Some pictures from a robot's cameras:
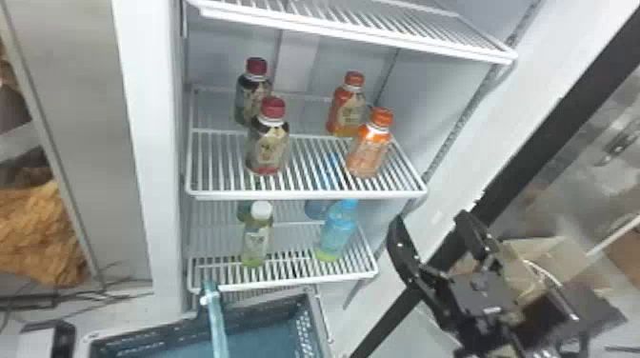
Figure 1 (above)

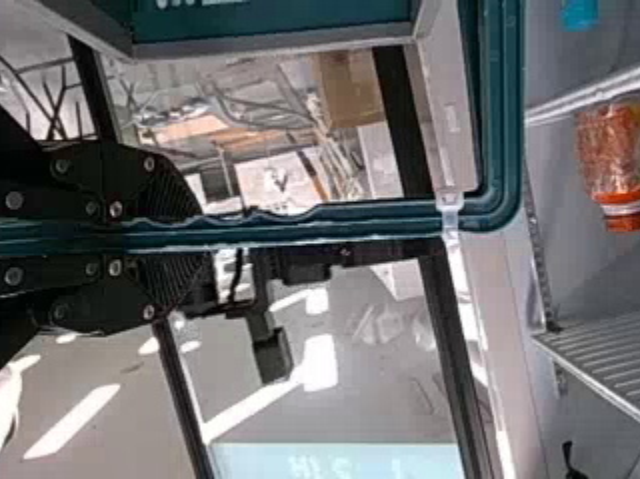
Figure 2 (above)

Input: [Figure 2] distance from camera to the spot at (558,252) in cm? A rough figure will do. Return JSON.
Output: {"answer_cm": 56}
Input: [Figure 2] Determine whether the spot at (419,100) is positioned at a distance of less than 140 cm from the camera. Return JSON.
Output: {"answer": true}
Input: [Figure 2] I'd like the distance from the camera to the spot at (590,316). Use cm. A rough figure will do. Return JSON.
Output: {"answer_cm": 57}
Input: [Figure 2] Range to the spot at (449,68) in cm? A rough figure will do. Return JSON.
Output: {"answer_cm": 56}
